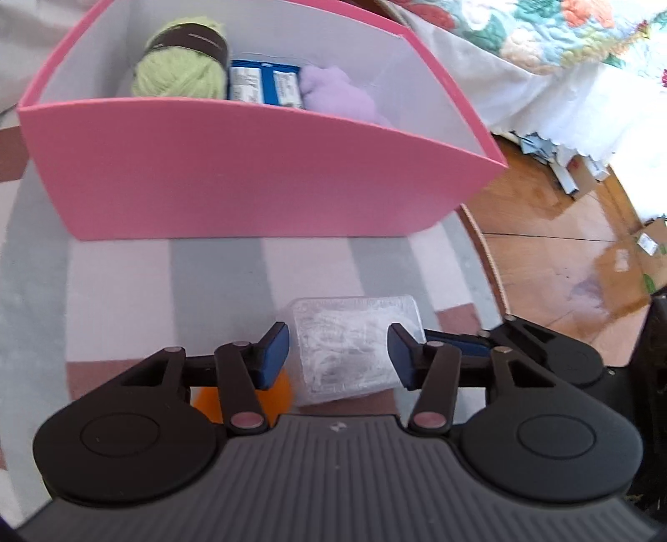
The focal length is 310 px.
How far is the point at <342, 439> from the point at <530, 246>?
A: 0.45m B: 0.88m
Answer: A: 0.45m
From the camera's point of view, is the point at <226, 102> more than 0.05m away?
A: Yes B: No
Answer: A: Yes
Which one's nearer, the point at <457, 204> or the point at <596, 221>?
A: the point at <457, 204> B: the point at <596, 221>
Answer: A: the point at <457, 204>
How much is the distance from the point at <457, 204> to the point at <225, 323>?
A: 0.19m B: 0.40m
Answer: A: 0.19m
